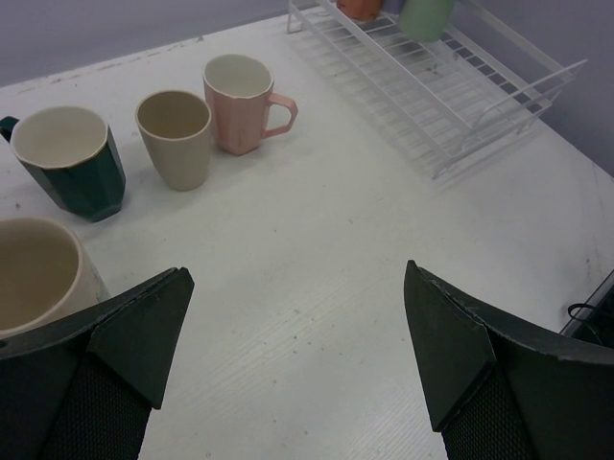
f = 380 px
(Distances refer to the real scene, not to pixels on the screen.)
Euclidean distance pixel <444, 152> to pixel <423, 220> = 101 mm
pixel <207, 270> range from camera = 426 mm
est. distance pixel <263, 83> to pixel <589, 83> = 574 mm
pixel <263, 83> depth (from camera) = 463 mm
camera-to-pixel <425, 317> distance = 127 mm
less depth (pixel <423, 220> vs pixel <93, 338>) = pixel <93, 338>
